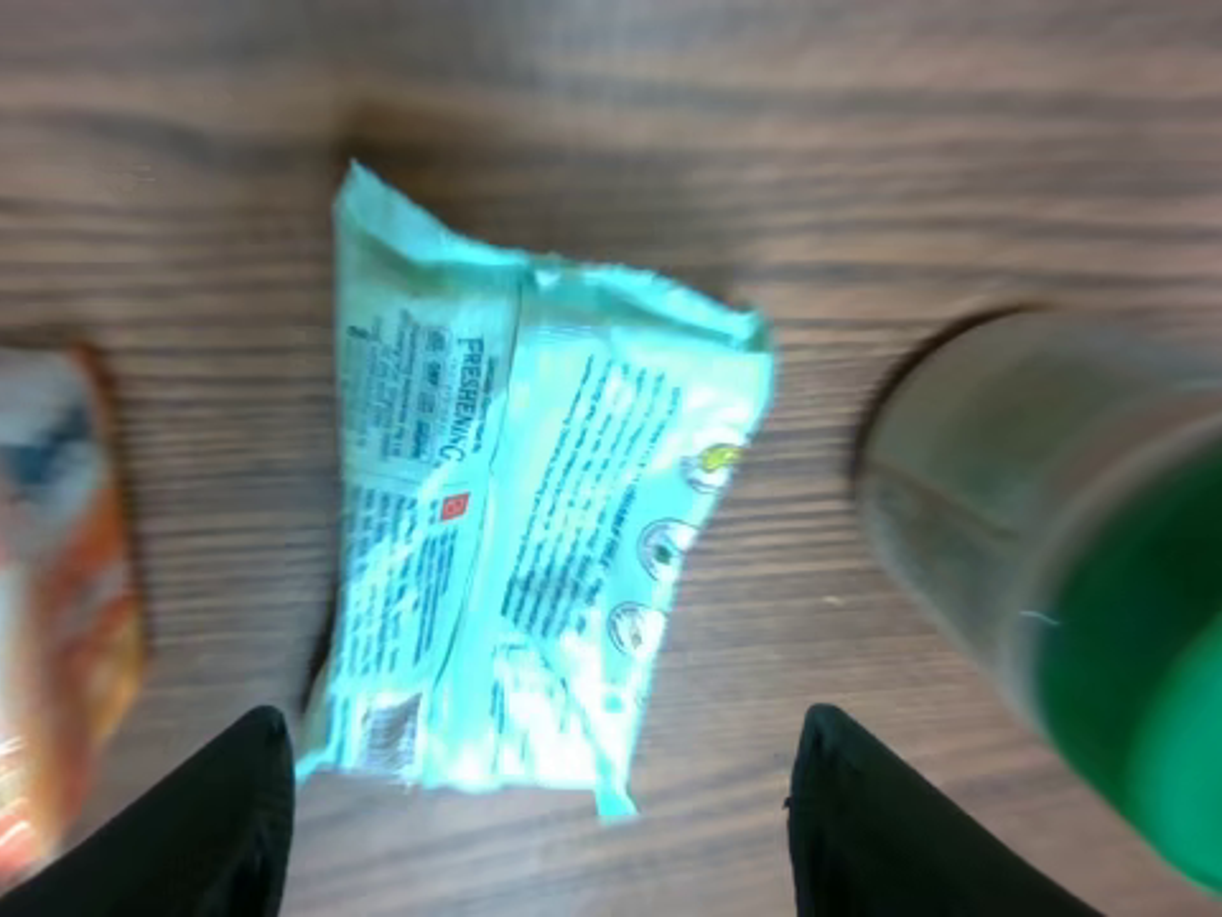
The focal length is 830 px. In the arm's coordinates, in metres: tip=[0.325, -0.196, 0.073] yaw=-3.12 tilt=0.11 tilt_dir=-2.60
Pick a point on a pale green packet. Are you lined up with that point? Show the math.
Pale green packet: pixel (556, 385)
Going straight down, the gripper lands at: (497, 532)
Gap right in the image ≈ 0.010 m
Gap up in the image ≈ 0.027 m
Image right, in the arm's axes = (cos(yaw), sin(yaw)) = (cos(-3.12), sin(-3.12)) = (-1.000, -0.022)
Image up, in the arm's axes = (-sin(yaw), cos(yaw)) = (0.022, -1.000)
Move = gap right · image right + gap up · image up = 0.010 · (-1.000, -0.022) + 0.027 · (0.022, -1.000) = (-0.009, -0.027) m
New position = tip + move = (0.325, -0.196) + (-0.009, -0.027) = (0.316, -0.223) m
Distance to move = √((-0.009)² + (-0.027)²) = 0.028 m
Lined up (within 0.02 m)? 0.028 ≥ 0.02, so no
